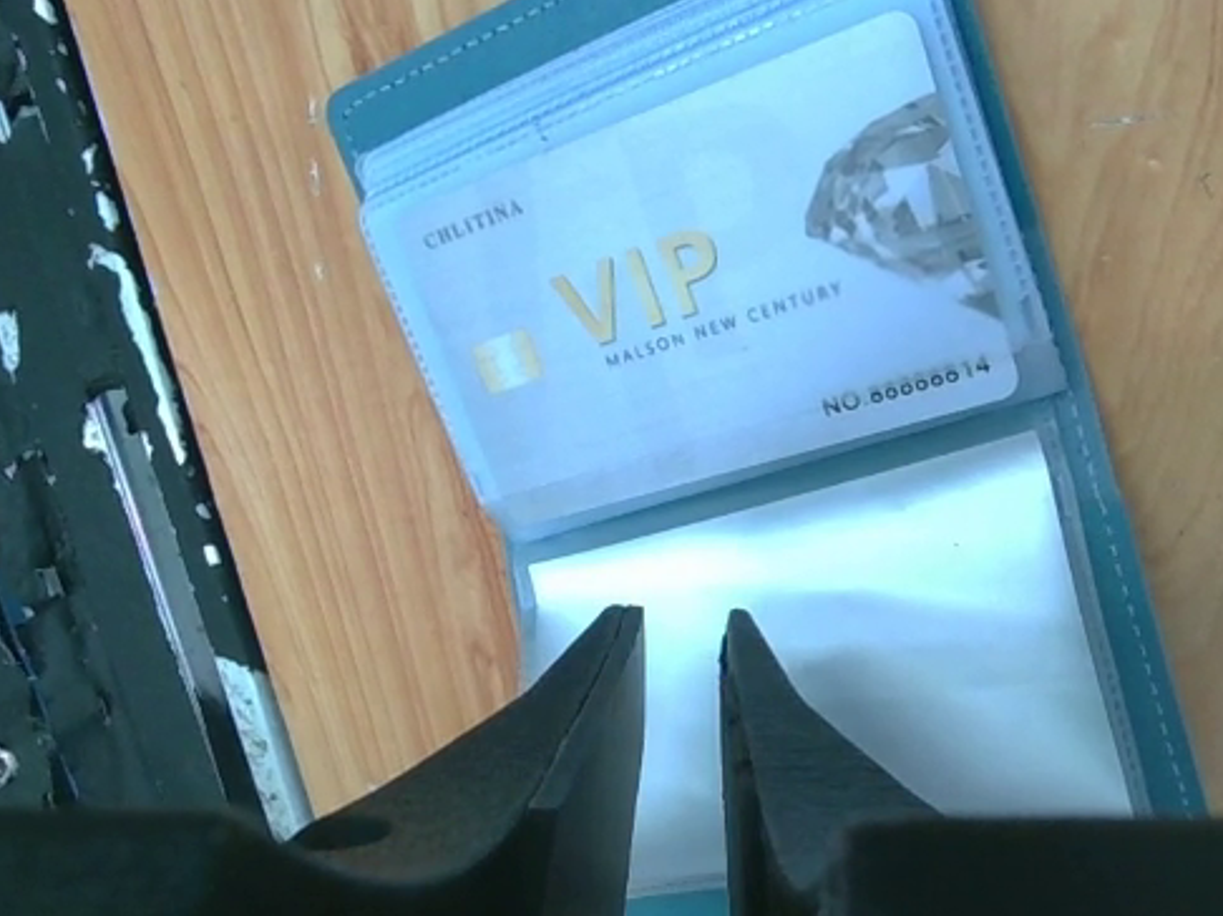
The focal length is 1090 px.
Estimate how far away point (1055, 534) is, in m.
0.158
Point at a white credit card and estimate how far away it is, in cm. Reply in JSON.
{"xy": [700, 303], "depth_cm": 16.0}
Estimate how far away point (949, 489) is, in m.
0.161
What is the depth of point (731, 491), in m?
0.171
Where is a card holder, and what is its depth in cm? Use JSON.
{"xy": [700, 215], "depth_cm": 15.6}
